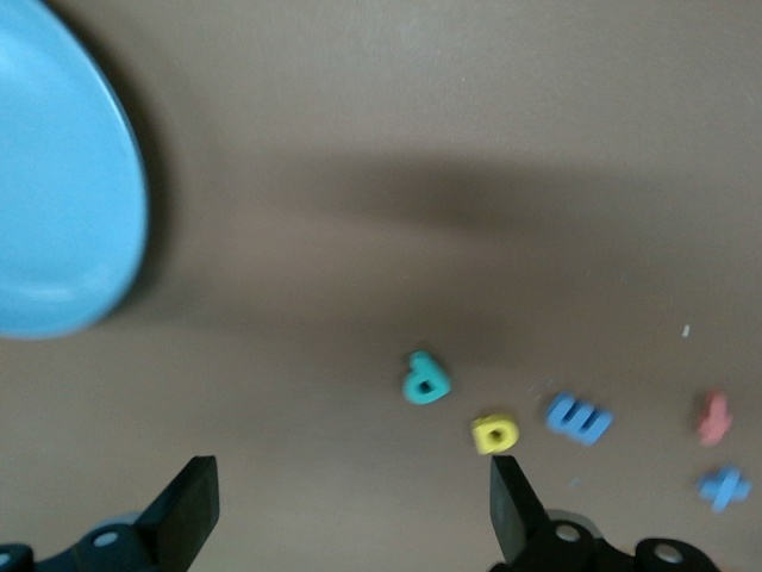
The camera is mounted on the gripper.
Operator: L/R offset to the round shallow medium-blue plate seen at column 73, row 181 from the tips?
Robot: left by 6.4 in
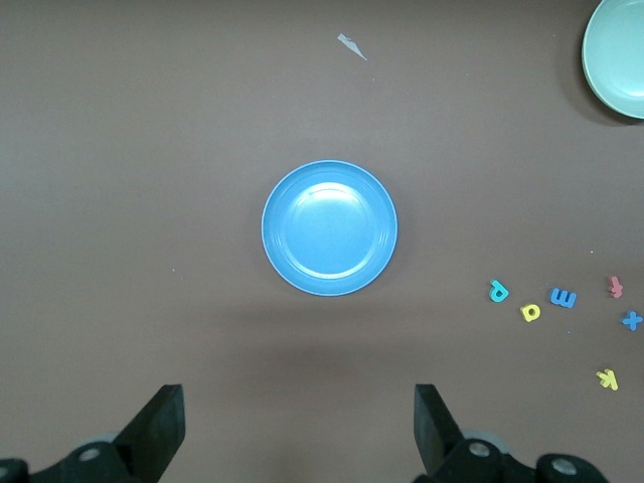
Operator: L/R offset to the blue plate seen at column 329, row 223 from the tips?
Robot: right by 0.6 in
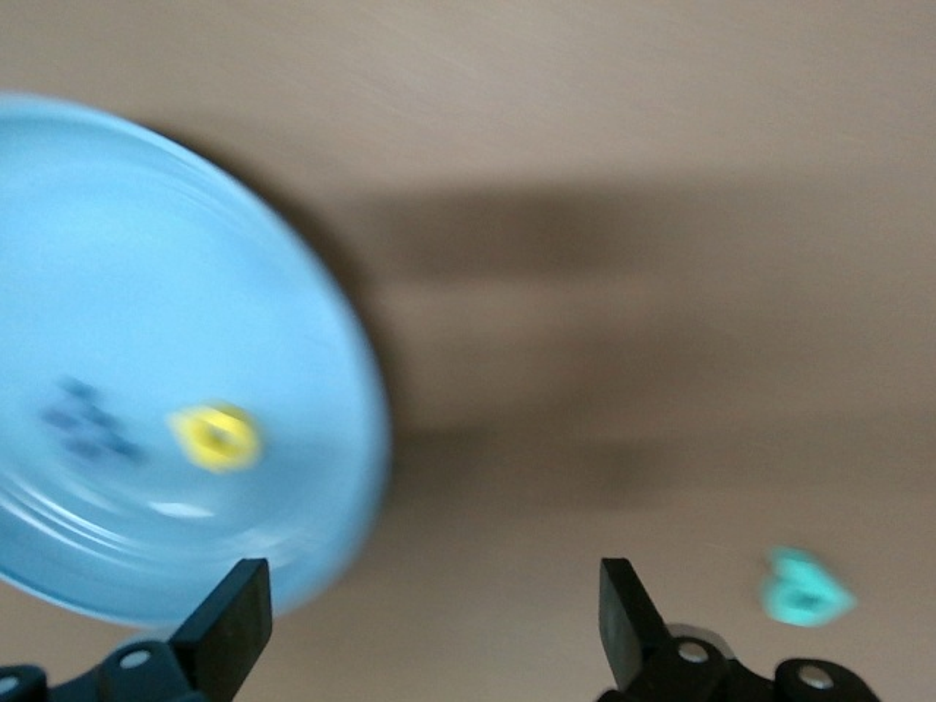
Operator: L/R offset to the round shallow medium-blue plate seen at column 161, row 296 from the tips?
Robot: left by 3.9 in
